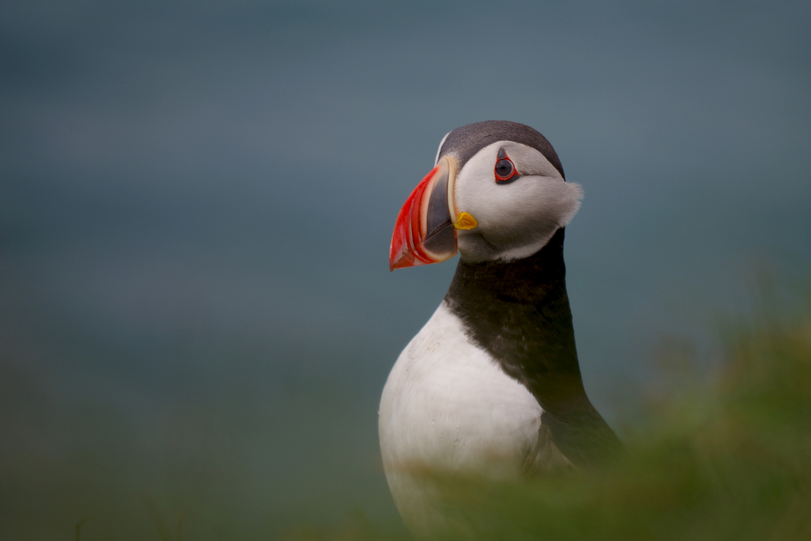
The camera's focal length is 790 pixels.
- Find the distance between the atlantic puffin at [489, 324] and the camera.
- 36.3 cm.
